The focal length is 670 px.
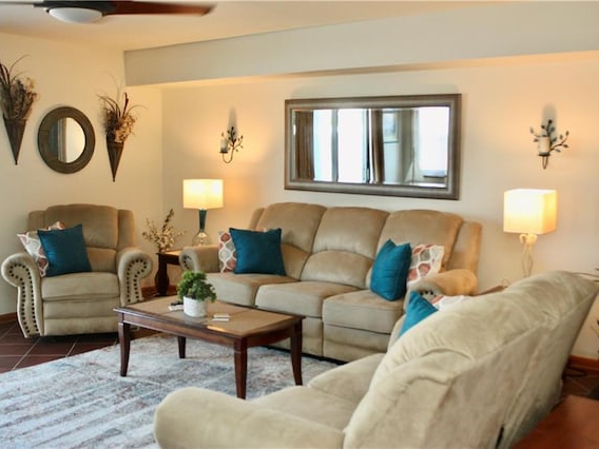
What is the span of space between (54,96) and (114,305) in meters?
2.09

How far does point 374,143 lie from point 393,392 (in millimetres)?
3995

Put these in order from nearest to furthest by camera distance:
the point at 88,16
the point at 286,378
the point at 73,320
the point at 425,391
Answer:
the point at 425,391 < the point at 88,16 < the point at 286,378 < the point at 73,320

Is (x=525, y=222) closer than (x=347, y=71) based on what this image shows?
Yes

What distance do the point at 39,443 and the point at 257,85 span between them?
3.90 metres

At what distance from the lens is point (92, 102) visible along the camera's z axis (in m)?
6.38

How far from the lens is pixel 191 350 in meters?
4.93

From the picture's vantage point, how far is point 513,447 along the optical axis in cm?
203

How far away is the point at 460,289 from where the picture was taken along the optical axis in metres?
4.41

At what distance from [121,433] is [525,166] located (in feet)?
10.8

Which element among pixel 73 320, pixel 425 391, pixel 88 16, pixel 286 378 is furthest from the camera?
pixel 73 320

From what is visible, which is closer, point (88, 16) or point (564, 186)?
point (88, 16)

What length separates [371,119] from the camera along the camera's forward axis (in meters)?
5.53

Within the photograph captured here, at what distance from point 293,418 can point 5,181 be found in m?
4.54

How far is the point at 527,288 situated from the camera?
220cm

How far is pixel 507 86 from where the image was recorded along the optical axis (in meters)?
4.89

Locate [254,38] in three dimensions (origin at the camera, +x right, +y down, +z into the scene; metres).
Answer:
(-0.38, -1.58, 5.72)

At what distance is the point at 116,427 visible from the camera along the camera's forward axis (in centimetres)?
350

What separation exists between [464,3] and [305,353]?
2630mm

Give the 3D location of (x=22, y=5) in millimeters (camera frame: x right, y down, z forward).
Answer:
(-1861, -1471, 4491)

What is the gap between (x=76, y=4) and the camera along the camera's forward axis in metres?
3.56

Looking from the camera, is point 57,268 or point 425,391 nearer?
point 425,391

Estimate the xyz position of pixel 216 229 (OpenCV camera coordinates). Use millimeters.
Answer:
(-828, 47, 6726)
